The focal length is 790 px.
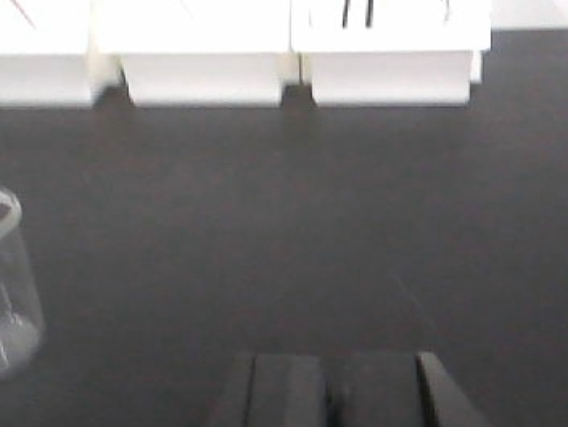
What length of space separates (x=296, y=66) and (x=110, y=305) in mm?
365

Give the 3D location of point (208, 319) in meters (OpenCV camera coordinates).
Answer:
(-0.041, 0.058, 0.442)

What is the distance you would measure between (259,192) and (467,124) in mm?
201

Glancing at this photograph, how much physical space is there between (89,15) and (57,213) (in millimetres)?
215

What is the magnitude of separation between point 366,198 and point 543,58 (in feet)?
1.135

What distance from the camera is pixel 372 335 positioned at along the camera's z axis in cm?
42.0

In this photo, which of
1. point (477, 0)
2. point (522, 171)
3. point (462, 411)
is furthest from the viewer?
point (477, 0)

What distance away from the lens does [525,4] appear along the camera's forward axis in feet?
2.885

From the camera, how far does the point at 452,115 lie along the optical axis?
2.218ft

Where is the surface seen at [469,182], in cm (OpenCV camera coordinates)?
(13.3, -2.2, 56.5)

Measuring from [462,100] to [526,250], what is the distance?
0.249 m

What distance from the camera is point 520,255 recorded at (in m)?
0.478

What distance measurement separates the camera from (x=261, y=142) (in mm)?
647

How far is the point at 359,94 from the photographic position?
707 mm

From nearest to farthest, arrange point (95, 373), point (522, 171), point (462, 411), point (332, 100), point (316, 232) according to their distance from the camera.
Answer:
point (462, 411), point (95, 373), point (316, 232), point (522, 171), point (332, 100)

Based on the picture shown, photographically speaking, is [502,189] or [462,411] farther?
[502,189]

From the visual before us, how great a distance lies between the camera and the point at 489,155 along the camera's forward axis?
0.603m

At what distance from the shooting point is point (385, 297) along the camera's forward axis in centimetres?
44.9

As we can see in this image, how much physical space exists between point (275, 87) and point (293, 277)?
0.283 m

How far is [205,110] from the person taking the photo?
71.2cm

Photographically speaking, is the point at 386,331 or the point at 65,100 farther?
the point at 65,100

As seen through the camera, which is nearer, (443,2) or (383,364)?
(383,364)

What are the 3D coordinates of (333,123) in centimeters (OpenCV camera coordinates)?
(4.2, -7.6, 67.2)
